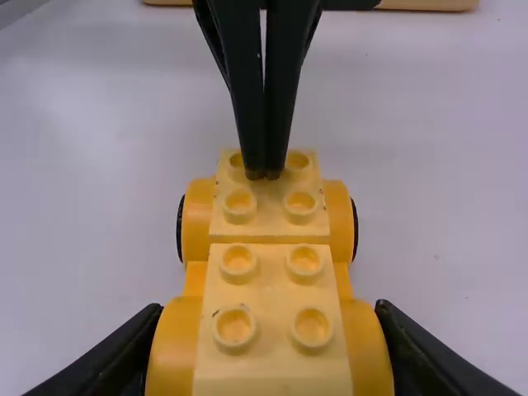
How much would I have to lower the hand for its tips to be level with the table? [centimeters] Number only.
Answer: 1.7
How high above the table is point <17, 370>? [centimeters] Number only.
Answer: 0.0
